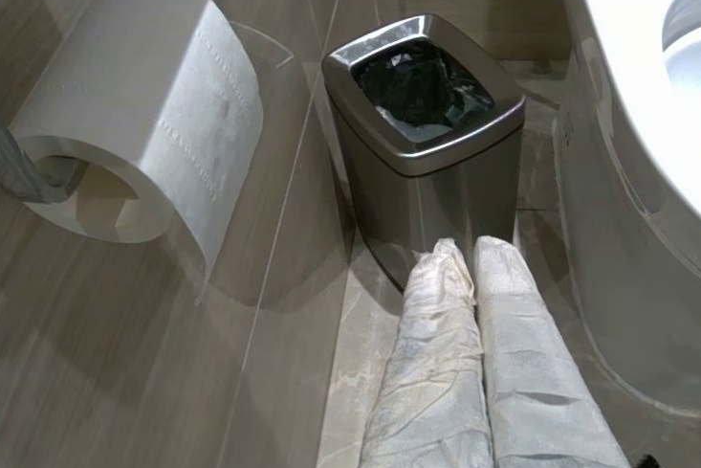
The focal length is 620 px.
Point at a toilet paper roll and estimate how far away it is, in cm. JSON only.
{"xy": [142, 107], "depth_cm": 23.8}
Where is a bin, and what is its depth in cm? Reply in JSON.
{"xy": [431, 169], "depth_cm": 66.6}
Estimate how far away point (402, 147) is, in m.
0.656
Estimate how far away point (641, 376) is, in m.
0.774
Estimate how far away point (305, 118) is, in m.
0.731
